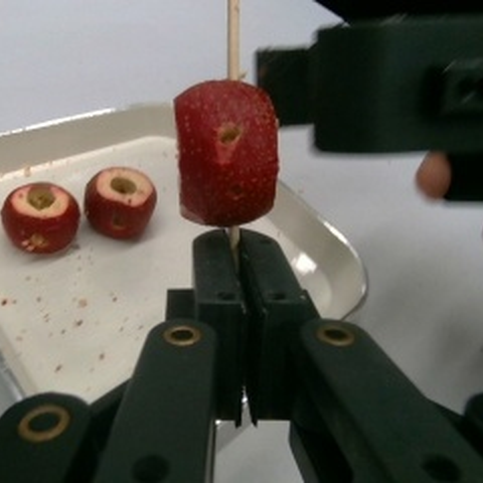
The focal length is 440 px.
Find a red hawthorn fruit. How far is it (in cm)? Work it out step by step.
Pixel: (224, 115)
Edge pixels: (223, 82), (232, 225)
Apparent size = √((232 - 223)² + (225 - 82)²) = 143 px
True size ≈ 2.7 cm
Distance from the camera = focal length · true size / apparent size = 440 · 2.7 / 143 = 8.3 cm
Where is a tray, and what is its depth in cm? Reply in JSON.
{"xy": [67, 306], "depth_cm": 16.0}
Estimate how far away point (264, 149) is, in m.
0.082
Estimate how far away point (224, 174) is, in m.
0.081
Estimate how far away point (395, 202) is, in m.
0.267
